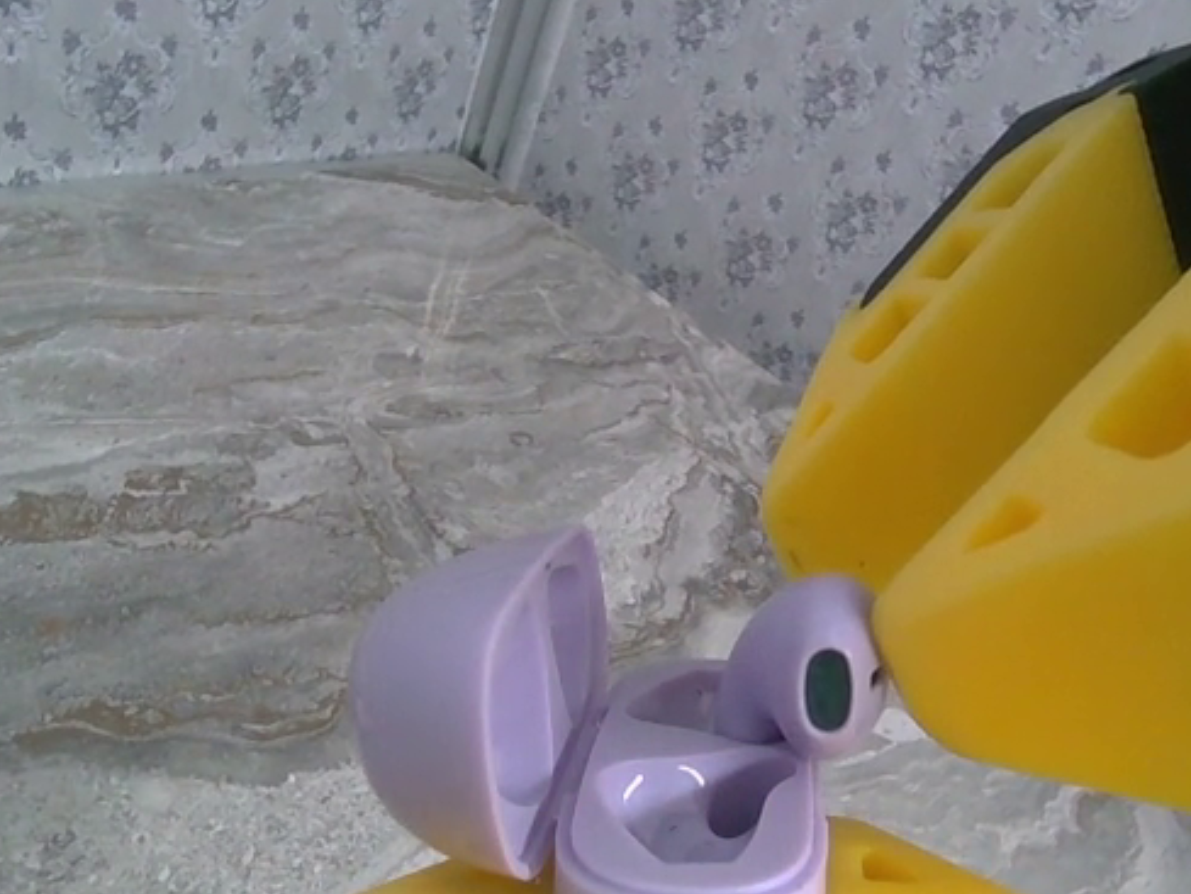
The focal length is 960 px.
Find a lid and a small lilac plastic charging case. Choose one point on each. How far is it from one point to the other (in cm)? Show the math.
Lid: at (478, 668), depth ≈ 6.3 cm
Small lilac plastic charging case: at (685, 834), depth ≈ 7.1 cm
Gap across the image ≈ 1.9 cm
Depth gap = 7.1 - 6.3 = 0.8 cm
Straight-line distance = √(gap across the image² + depth gap²) = √(1.9² + 0.8²) = 2.1 cm
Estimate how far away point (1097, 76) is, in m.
0.562
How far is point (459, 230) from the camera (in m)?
0.644
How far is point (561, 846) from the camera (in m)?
0.064
